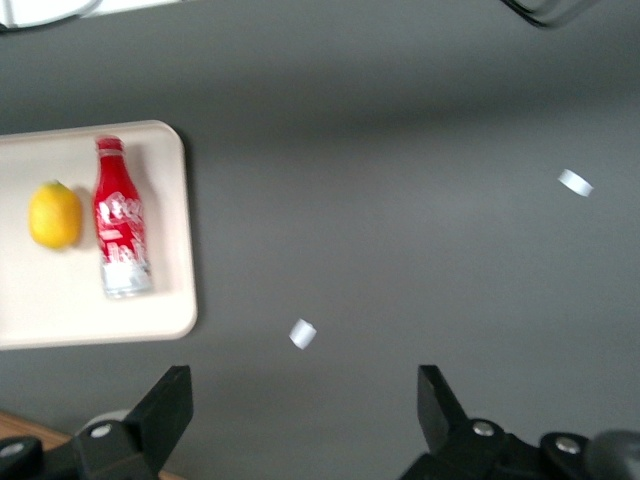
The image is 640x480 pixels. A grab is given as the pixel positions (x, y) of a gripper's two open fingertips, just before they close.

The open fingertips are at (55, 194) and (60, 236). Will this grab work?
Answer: No

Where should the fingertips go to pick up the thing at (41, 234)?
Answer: [[59, 252], [66, 178]]

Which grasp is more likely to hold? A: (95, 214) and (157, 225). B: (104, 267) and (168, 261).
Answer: A

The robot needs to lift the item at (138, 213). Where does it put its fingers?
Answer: [[92, 228], [162, 233]]

